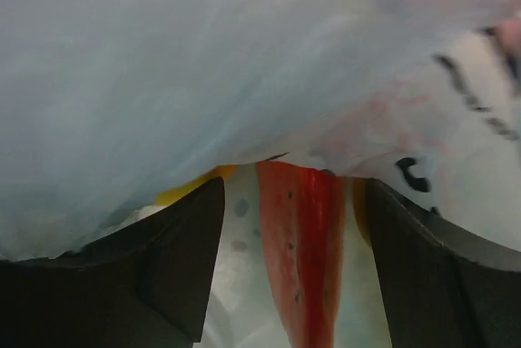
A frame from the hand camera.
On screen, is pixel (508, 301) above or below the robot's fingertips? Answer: below
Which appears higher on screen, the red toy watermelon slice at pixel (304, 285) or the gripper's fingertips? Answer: the gripper's fingertips
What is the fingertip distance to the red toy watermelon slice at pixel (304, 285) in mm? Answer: 39
